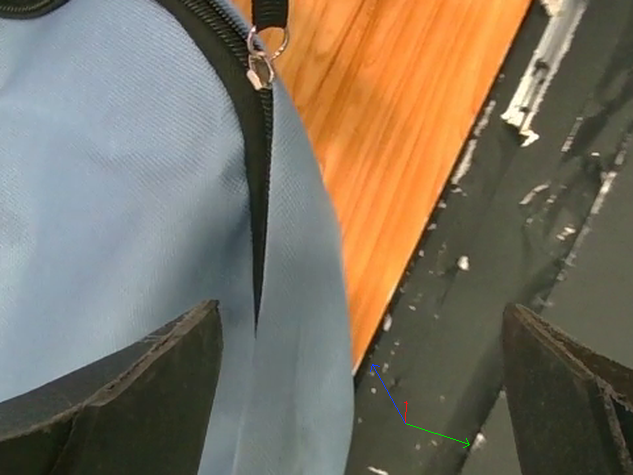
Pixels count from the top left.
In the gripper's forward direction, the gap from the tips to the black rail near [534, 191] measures 9.8 cm.
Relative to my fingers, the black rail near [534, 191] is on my right.
